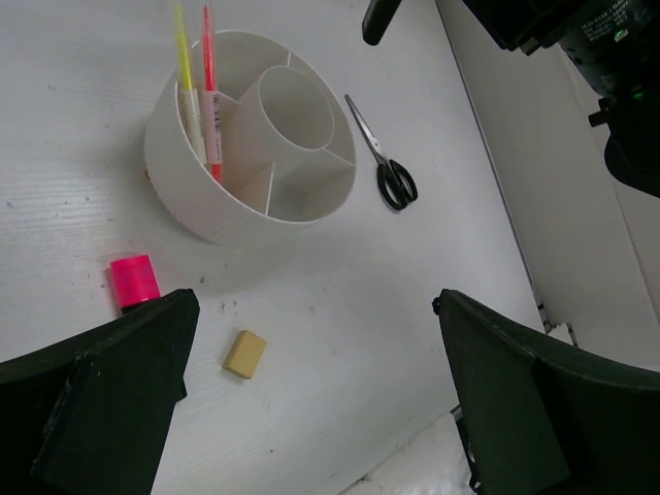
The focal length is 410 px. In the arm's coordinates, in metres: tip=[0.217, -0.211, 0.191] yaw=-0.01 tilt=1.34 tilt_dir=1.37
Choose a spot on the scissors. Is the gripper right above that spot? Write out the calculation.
Scissors: pixel (397, 188)
Spot straight below the gripper: (161, 352)
Gap right in the image ≈ 0.249 m
Gap up in the image ≈ 0.219 m
Image right, in the arm's axes = (cos(yaw), sin(yaw)) = (cos(-0.01), sin(-0.01)) = (1.000, -0.010)
Image up, in the arm's axes = (-sin(yaw), cos(yaw)) = (0.010, 1.000)
Move = gap right × image right + gap up × image up = 0.249 × (1.000, -0.010) + 0.219 × (0.010, 1.000) = (0.251, 0.217) m
Goal = tip + move = (0.217, -0.211) + (0.251, 0.217) = (0.468, 0.006) m
Distance to move = √(0.251² + 0.217²) = 0.332 m
Lined up (within 0.02 m)? 0.332 ≥ 0.02, so no
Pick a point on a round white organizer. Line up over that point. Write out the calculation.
Round white organizer: pixel (262, 203)
Spot straight below the gripper: (161, 352)
Gap right in the image ≈ 0.025 m
Gap up in the image ≈ 0.089 m
Image right, in the arm's axes = (cos(yaw), sin(yaw)) = (cos(-0.01), sin(-0.01)) = (1.000, -0.010)
Image up, in the arm's axes = (-sin(yaw), cos(yaw)) = (0.010, 1.000)
Move = gap right × image right + gap up × image up = 0.025 × (1.000, -0.010) + 0.089 × (0.010, 1.000) = (0.026, 0.089) m
Goal = tip + move = (0.217, -0.211) + (0.026, 0.089) = (0.243, -0.122) m
Distance to move = √(0.026² + 0.089²) = 0.093 m
Lined up to begin with (within 0.02 m)? 0.093 ≥ 0.02, so no
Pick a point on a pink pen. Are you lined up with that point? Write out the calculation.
Pink pen: pixel (211, 123)
Spot straight below the gripper: (161, 352)
Gap right in the image ≈ -0.016 m (as if seen from straight overhead; perspective puts the point's pixel right of the landing spot)
Gap up in the image ≈ 0.132 m
Image right, in the arm's axes = (cos(yaw), sin(yaw)) = (cos(-0.01), sin(-0.01)) = (1.000, -0.010)
Image up, in the arm's axes = (-sin(yaw), cos(yaw)) = (0.010, 1.000)
Move = gap right × image right + gap up × image up = -0.016 × (1.000, -0.010) + 0.132 × (0.010, 1.000) = (-0.015, 0.132) m
Goal = tip + move = (0.217, -0.211) + (-0.015, 0.132) = (0.202, -0.079) m
Distance to move = √((-0.015)² + 0.132²) = 0.133 m
Lined up (within 0.02 m)? 0.133 ≥ 0.02, so no
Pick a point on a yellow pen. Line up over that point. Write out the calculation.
Yellow pen: pixel (191, 116)
Spot straight below the gripper: (161, 352)
Gap right in the image ≈ -0.029 m (as if seen from straight overhead; perspective puts the point's pixel right of the landing spot)
Gap up in the image ≈ 0.133 m
Image right, in the arm's axes = (cos(yaw), sin(yaw)) = (cos(-0.01), sin(-0.01)) = (1.000, -0.010)
Image up, in the arm's axes = (-sin(yaw), cos(yaw)) = (0.010, 1.000)
Move = gap right × image right + gap up × image up = -0.029 × (1.000, -0.010) + 0.133 × (0.010, 1.000) = (-0.028, 0.133) m
Goal = tip + move = (0.217, -0.211) + (-0.028, 0.133) = (0.189, -0.078) m
Distance to move = √((-0.028)² + 0.133²) = 0.136 m
Lined up to begin with (within 0.02 m)? 0.136 ≥ 0.02, so no
